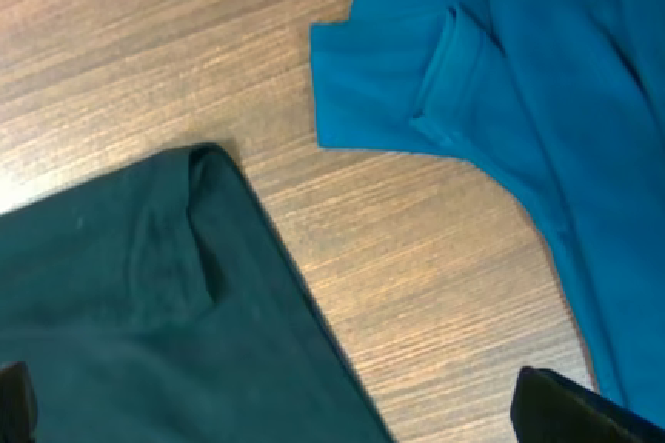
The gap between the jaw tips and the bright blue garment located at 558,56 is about 11.4 inches.
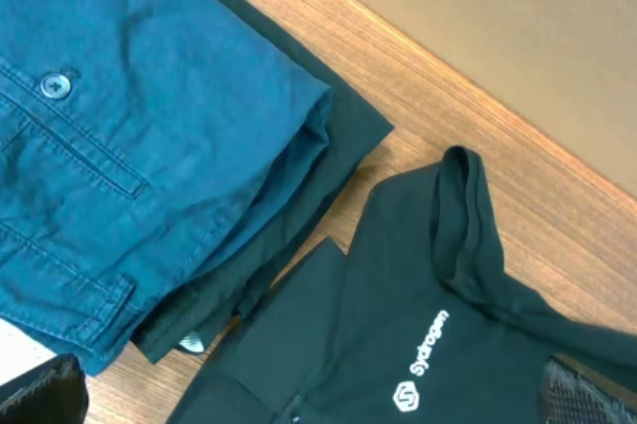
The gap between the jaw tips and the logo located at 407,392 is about 12.9 inches.
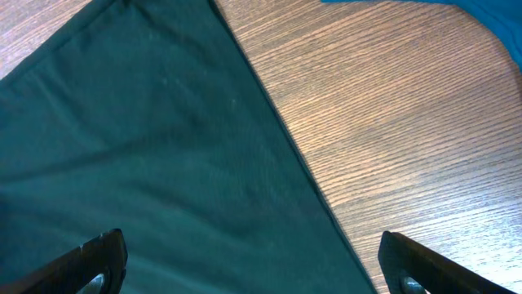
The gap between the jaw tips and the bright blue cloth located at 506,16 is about 8.9 inches.
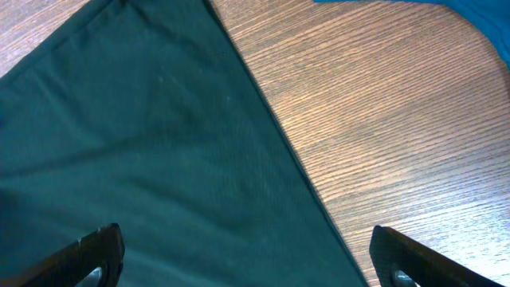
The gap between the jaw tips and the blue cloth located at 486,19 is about 8.8 inches.
